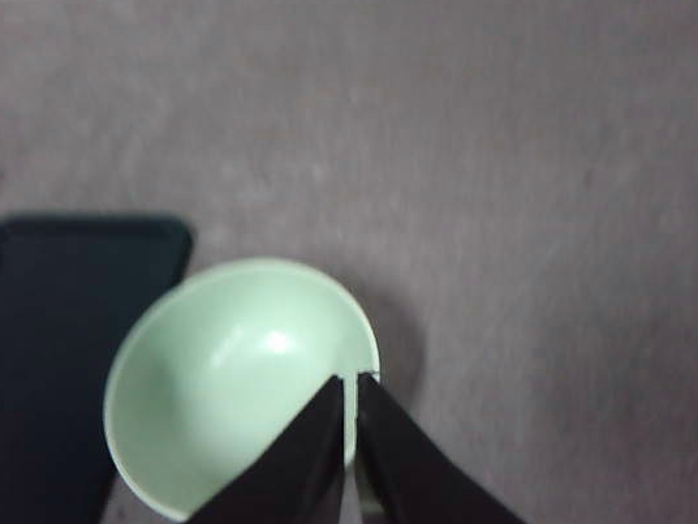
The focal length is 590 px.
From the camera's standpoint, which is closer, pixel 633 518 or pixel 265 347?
pixel 633 518

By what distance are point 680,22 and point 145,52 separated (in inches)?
18.15

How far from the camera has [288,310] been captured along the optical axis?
35.0 centimetres

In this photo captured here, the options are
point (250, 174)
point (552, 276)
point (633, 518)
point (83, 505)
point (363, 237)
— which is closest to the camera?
point (633, 518)

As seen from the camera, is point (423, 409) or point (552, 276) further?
point (552, 276)

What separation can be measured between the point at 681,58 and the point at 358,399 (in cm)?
45.6

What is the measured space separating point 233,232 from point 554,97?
259 millimetres

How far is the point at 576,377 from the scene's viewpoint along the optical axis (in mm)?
325

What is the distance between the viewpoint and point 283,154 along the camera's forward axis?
449 millimetres

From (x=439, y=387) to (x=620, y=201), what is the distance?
0.175m

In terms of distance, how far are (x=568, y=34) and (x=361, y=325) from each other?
1.076 feet

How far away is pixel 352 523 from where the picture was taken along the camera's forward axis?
0.984 feet

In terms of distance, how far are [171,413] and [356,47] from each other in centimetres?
33.9

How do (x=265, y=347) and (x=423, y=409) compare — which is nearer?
(x=423, y=409)

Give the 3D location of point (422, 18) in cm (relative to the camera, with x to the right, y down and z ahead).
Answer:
(6.5, -21.5, 51.9)

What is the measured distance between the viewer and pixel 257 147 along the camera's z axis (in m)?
0.457

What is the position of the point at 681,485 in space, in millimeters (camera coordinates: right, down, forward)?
(161, 108, 289)

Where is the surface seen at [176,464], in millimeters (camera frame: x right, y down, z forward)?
(-93, 109, 320)

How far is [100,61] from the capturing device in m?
0.548

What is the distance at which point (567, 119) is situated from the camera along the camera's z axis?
0.430 m

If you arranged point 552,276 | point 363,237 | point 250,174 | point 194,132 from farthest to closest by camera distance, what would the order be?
point 194,132 → point 250,174 → point 363,237 → point 552,276

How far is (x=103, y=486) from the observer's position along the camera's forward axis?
32.1 centimetres

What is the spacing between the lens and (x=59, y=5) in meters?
0.618
